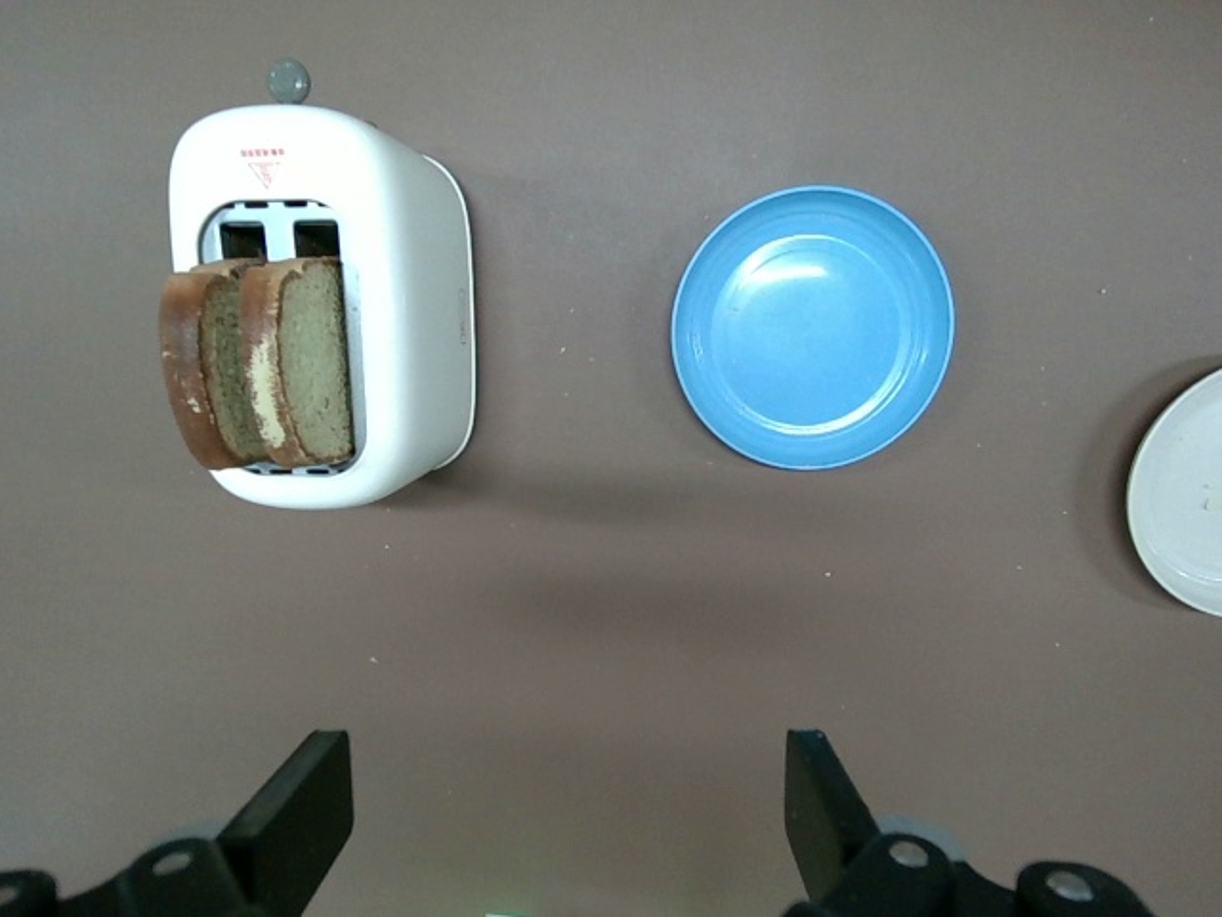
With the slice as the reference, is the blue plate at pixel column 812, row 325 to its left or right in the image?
right
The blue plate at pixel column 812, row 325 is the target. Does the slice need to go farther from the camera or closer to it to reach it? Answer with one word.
farther
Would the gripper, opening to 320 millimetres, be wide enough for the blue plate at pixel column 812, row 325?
yes
